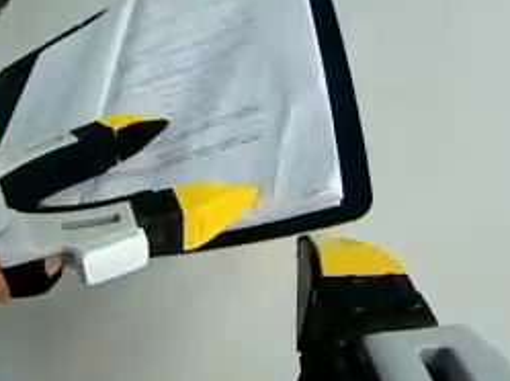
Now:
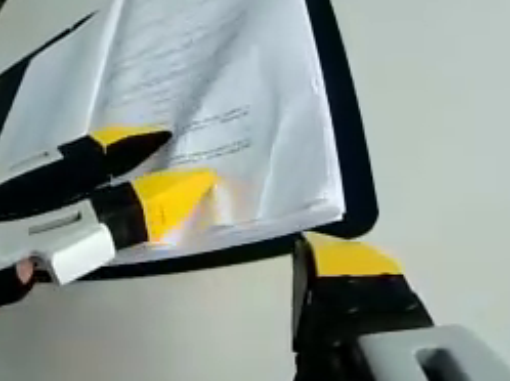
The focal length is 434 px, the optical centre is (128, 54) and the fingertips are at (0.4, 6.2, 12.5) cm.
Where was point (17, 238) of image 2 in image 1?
[48, 232]
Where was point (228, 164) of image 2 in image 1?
[238, 154]
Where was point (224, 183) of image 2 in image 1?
[234, 173]
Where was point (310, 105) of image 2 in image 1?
[314, 103]
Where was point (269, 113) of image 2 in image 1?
[277, 110]
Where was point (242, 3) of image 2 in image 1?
[251, 6]
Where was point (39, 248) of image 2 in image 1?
[72, 245]
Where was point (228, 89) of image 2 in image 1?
[237, 86]
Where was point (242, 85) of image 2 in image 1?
[251, 83]
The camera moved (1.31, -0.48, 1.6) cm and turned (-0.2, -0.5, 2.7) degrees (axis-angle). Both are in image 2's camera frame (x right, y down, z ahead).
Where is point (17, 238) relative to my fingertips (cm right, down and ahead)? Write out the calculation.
In image 1: (48, 232)
Lens distortion: too large to triangulate
Depth by eye ≈ 18.2 cm
Right of the camera ≈ -5.1 cm
Down from the camera ≈ 8.5 cm
Offset = (right, down, depth) - fingertips = (-5.1, 8.5, 18.2) - (0.4, 6.2, 12.5) = (-5.5, 2.3, 5.7) cm
If I closed now, would that point be between the fingertips? no
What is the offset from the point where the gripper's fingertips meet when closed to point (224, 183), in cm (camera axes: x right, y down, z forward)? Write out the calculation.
In image 1: (234, 173)
Lens distortion: small
With the camera's turn undone = (234, 173) rotated by (0.2, 0.5, -2.7) degrees = (243, 166)
Parallax in x = 243 - 224 = 19 px
Pixels from centre = 243 - 128 = 115 px
Depth = (focal length × move right - pixels from centre × move ahead) / parallax = (434 × 1.31 - 115 × 1.6) / 19 = (568.54 - 184) / 19 = 384.54 / 19 = 20.2 cm
Right of the camera ≈ 4.7 cm
Down from the camera ≈ 6.3 cm
Offset = (right, down, depth) - fingertips = (4.7, 6.3, 20.2) - (0.4, 6.2, 12.5) = (4.3, 0.1, 7.7) cm
If I closed now, would that point be between the fingertips? no
